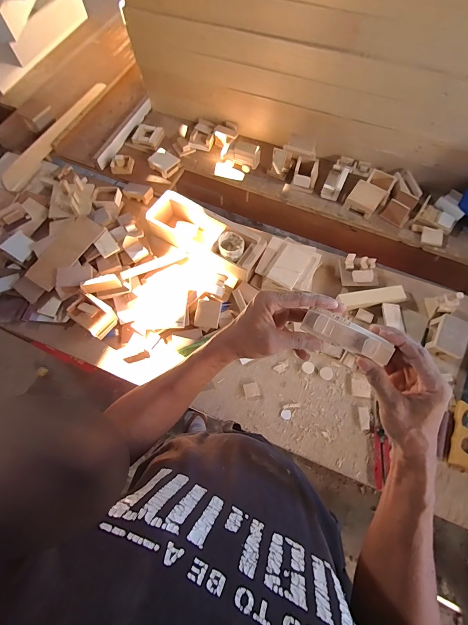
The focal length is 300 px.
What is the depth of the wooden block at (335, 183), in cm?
90.1
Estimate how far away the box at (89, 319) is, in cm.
76.6
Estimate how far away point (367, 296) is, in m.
0.770
